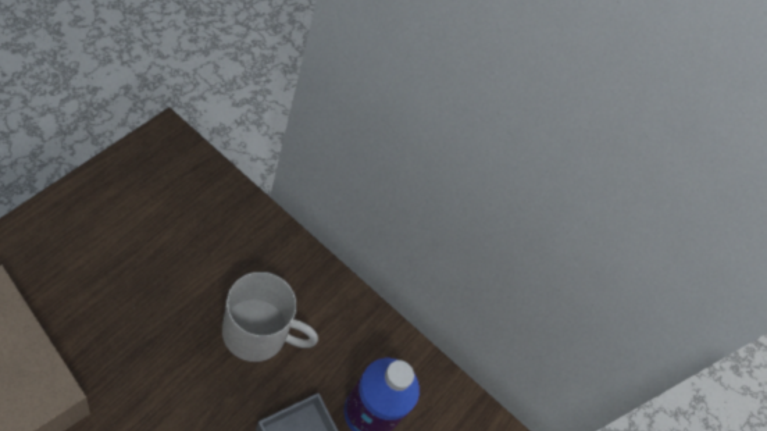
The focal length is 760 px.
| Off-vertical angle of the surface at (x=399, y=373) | 90° |
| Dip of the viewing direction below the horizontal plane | 56° |
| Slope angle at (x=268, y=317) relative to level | 0° |
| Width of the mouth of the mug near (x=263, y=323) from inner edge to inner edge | 3 inches |
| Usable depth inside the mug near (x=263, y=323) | 3 inches |
